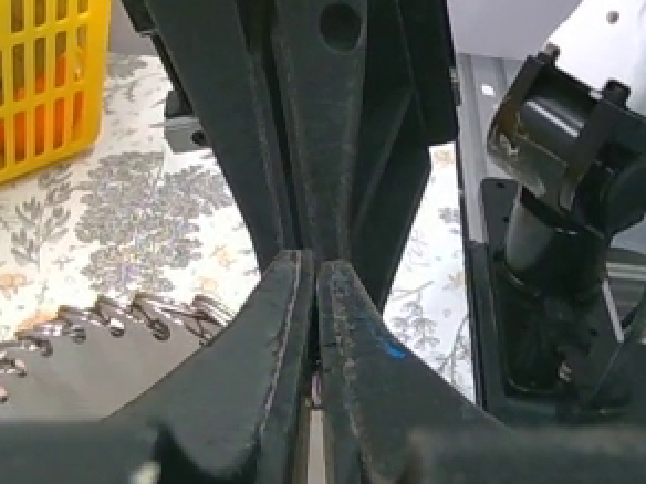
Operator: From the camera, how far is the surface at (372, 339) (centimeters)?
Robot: About 10.4 cm from the camera.
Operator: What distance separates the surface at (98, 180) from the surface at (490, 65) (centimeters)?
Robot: Roughly 37.3 cm.
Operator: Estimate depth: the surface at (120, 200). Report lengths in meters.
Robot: About 0.587 m.
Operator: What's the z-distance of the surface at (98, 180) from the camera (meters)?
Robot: 0.601 m.
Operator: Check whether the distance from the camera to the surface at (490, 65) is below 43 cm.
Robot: No.
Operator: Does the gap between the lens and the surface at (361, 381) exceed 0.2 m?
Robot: No.
